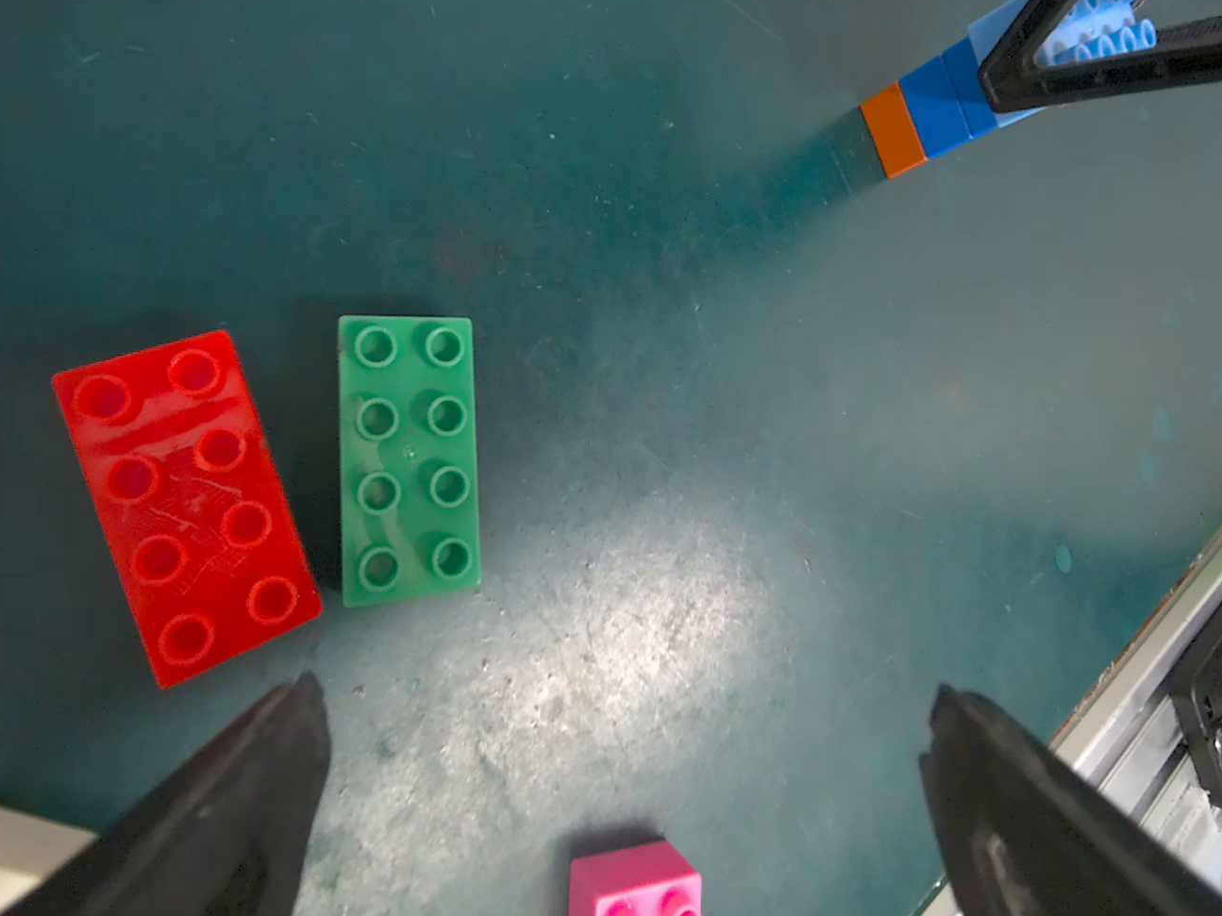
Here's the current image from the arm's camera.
For a person standing where the camera is and facing the same way, which hand, left or right, is farther from the green brick near (408, 460)?
Answer: right
Would denying that the green brick near (408, 460) is to the right of the red brick near (188, 507) be a mistake?
Answer: yes
After the wrist spins the camera 180 degrees about its viewing axis, where does the red brick near (188, 507) appear, right or left?
Answer: right
